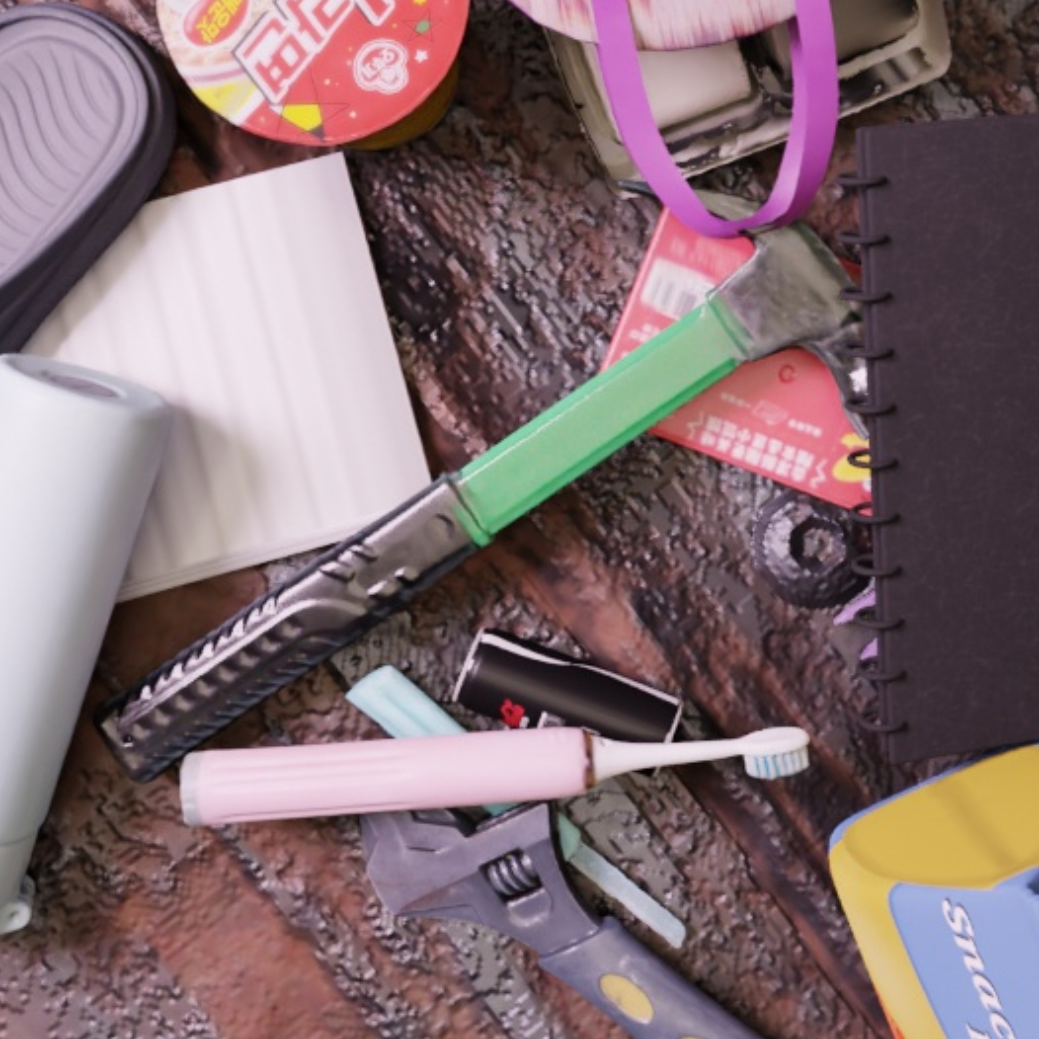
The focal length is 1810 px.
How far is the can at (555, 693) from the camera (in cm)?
67.6
